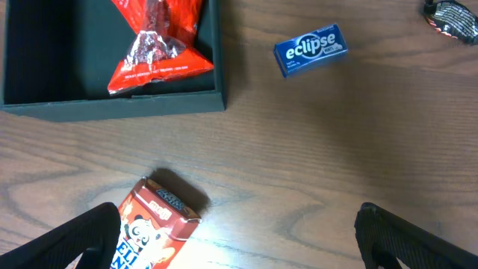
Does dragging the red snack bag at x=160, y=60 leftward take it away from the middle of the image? yes
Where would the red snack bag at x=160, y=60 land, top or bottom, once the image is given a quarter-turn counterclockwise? bottom
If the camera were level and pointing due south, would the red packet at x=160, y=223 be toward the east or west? east
